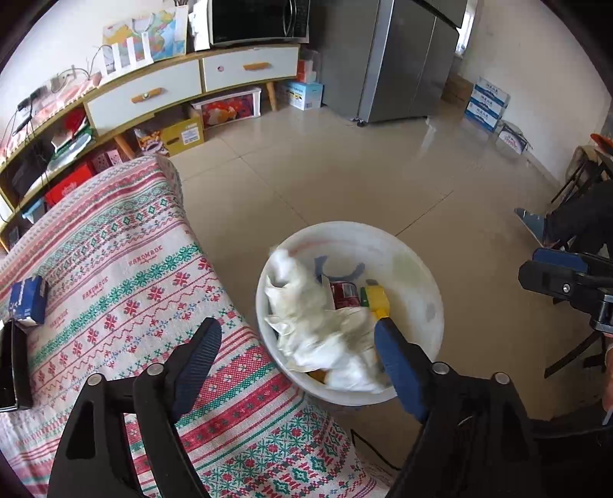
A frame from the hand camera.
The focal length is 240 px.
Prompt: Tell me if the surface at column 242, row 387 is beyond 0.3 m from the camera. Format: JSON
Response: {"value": false}

